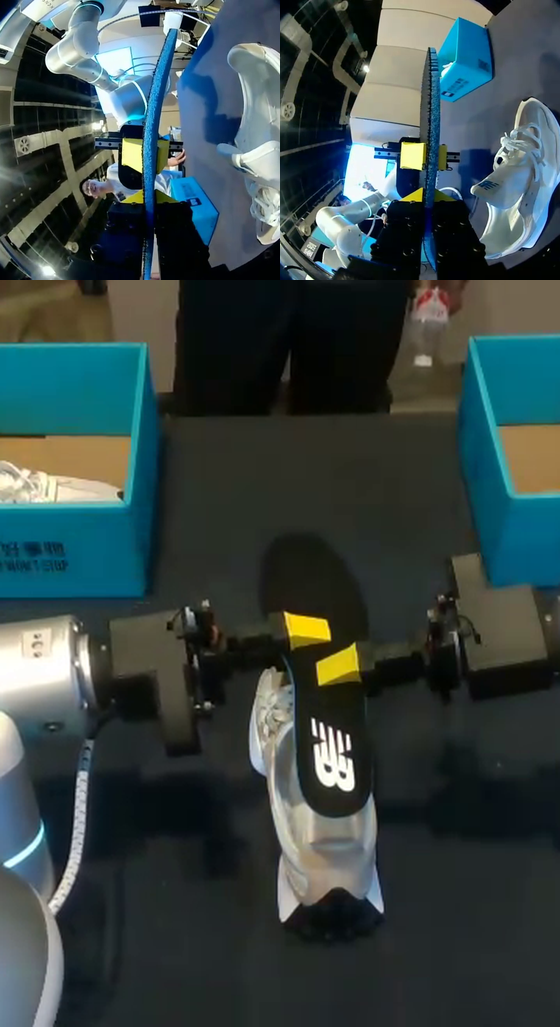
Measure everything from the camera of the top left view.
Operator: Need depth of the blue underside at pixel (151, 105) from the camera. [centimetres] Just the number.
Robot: 6.4
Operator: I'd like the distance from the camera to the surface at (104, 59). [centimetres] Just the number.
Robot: 143.3
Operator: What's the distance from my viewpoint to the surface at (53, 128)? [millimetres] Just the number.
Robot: 3499
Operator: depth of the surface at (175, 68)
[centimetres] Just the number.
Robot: 181.8
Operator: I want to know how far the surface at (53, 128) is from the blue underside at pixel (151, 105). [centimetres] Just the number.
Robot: 457.6
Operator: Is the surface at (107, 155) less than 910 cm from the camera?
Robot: yes
